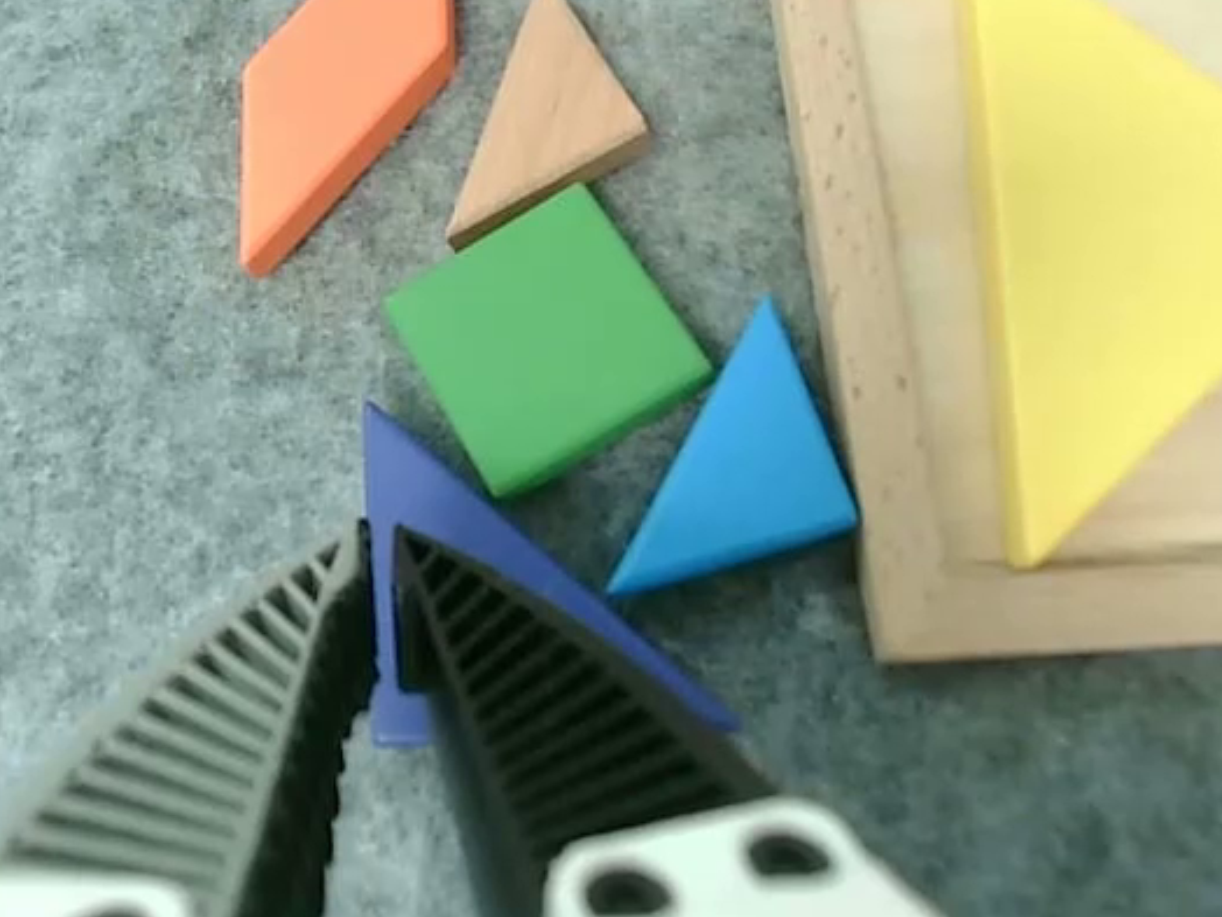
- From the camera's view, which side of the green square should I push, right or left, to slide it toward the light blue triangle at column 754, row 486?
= left
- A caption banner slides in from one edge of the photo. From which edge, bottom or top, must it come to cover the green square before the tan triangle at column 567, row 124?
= bottom
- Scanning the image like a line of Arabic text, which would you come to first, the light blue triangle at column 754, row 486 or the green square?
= the light blue triangle
